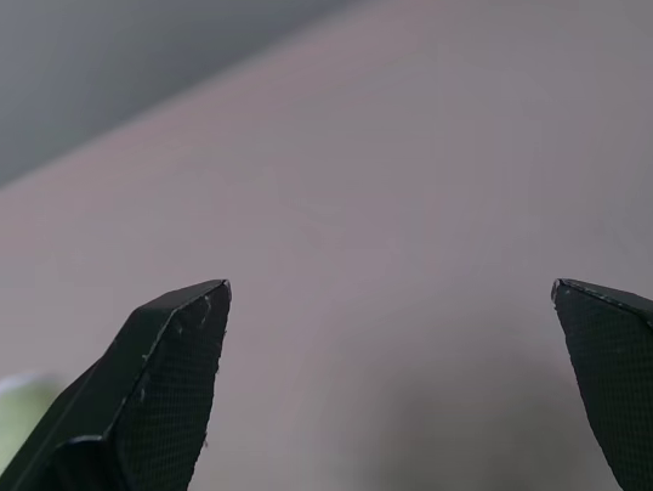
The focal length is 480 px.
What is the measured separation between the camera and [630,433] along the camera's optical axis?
0.239 feet

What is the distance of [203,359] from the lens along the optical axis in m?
0.085

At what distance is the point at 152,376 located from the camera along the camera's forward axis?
65mm

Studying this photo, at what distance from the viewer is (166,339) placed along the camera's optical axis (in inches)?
2.74

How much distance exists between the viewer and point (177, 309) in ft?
0.246

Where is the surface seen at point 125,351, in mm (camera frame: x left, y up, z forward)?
(27, -15, 66)

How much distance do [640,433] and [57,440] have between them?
81mm

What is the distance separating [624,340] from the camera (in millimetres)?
75

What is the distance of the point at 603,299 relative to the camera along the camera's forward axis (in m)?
0.081

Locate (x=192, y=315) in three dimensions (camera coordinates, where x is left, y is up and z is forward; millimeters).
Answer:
(22, -12, 81)

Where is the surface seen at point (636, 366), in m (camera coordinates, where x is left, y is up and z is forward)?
(-0.048, -0.019, 0.071)

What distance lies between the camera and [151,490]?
63mm

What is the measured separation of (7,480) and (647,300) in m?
0.094

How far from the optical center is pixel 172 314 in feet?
0.241
